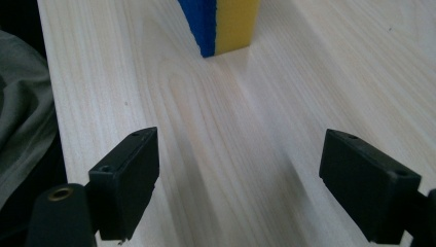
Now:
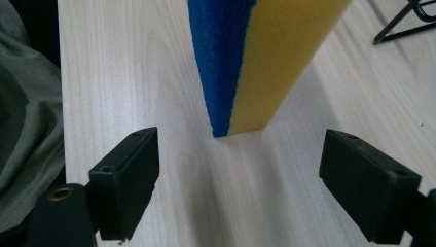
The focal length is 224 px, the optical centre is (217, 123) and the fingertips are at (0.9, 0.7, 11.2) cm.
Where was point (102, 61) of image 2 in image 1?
[83, 8]
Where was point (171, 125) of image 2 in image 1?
[158, 53]
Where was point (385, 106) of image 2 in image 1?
[355, 18]
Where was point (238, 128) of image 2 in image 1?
[223, 48]
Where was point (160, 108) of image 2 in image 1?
[147, 41]
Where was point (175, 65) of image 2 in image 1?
[156, 4]
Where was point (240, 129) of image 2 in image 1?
[226, 48]
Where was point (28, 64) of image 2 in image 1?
[3, 45]
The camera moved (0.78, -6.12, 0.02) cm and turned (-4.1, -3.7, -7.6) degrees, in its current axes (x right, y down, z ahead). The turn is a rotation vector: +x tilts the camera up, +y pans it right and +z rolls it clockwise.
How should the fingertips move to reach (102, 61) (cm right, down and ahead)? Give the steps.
In image 1: (83, 8)
Lens distortion: small
Corrected for the turn = (83, 8) rotated by (4.1, 3.7, 7.6) degrees = (114, -25)
Shift in y = -25 - 61 = -86 px
Pixels from centre = -25 - 123 = -148 px
Depth = (focal length * move down - pixels from centre * move ahead) / shift = (224 * (-6.12) - (-148) * 0.02) / (-86) = (-1370.88 - (-2.96)) / (-86) = -1367.92 / (-86) = 15.9 cm
Right of the camera = (x - centre x) * depth / focal length = (102 - 217) * 15.9 / 224 = -8.2 cm
Down from the camera = (y - centre y) * depth / focal length = (61 - 123) * 15.9 / 224 = -4.4 cm
Offset = (right, down, depth) - fingertips = (-8.2, -4.4, 15.9) - (0.9, 0.7, 11.2) = (-9.1, -5.1, 4.7) cm
Between the fingers? no
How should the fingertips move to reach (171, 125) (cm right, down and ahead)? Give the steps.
In image 1: (158, 53)
Lens distortion: small
Corrected for the turn = (158, 53) rotated by (4.1, 3.7, 7.6) degrees = (183, 30)
Shift in y = 30 - 125 = -95 px
Pixels from centre = 30 - 123 = -93 px
Depth = (focal length * move down - pixels from centre * move ahead) / shift = (224 * (-6.12) - (-93) * 0.02) / (-95) = (-1370.88 - (-1.86)) / (-95) = -1369.02 / (-95) = 14.4 cm
Right of the camera = (x - centre x) * depth / focal length = (171 - 217) * 14.4 / 224 = -3.0 cm
Down from the camera = (y - centre y) * depth / focal length = (125 - 123) * 14.4 / 224 = 0.1 cm
Offset = (right, down, depth) - fingertips = (-3.0, 0.1, 14.4) - (0.9, 0.7, 11.2) = (-3.9, -0.6, 3.2) cm
Between the fingers? no
